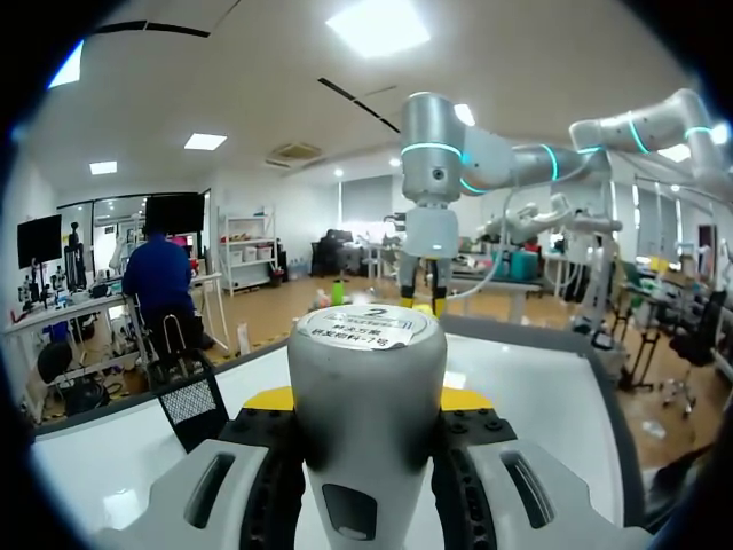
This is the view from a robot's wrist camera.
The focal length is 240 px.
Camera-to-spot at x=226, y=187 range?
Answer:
About 3.94 meters.
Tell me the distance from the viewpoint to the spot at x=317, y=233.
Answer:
Around 5.62 meters.
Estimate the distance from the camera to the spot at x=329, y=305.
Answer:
2.69 meters.
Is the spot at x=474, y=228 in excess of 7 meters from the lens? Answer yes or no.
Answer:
No.
